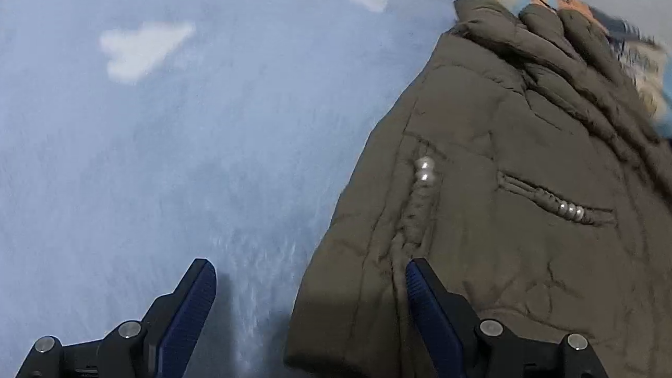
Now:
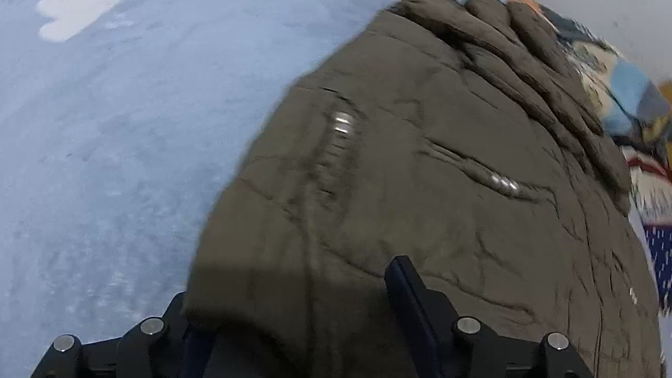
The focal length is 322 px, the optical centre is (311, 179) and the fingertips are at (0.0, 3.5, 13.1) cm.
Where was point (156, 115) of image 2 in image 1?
[243, 158]
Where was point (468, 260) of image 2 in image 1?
[539, 290]
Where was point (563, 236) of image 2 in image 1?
[624, 257]
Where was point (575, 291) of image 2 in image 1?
[633, 311]
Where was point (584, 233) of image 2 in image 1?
[642, 252]
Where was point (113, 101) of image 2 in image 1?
[197, 144]
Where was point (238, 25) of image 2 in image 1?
[308, 59]
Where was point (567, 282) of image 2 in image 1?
[626, 303]
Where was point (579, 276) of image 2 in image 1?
[638, 296]
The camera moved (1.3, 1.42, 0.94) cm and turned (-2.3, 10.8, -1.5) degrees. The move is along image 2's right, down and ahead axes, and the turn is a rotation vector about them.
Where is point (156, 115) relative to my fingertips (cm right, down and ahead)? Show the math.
Match in image 1: (243, 158)
Lens distortion: too large to triangulate
Estimated depth ≈ 14.9 cm
Right of the camera ≈ -7.9 cm
Down from the camera ≈ -3.3 cm
From the fingertips = (right, down, depth) − fingertips = (-7.9, -3.3, 14.9) − (0.0, 3.5, 13.1) = (-7.9, -6.8, 1.8) cm
Between the fingers? no
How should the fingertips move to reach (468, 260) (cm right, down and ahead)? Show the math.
Match in image 1: (539, 290)
Lens distortion: too large to triangulate
Estimated depth ≈ 14.0 cm
Right of the camera ≈ 7.7 cm
Down from the camera ≈ 3.9 cm
From the fingertips = (right, down, depth) − fingertips = (7.7, 3.9, 14.0) − (0.0, 3.5, 13.1) = (7.7, 0.4, 0.9) cm
Between the fingers? no
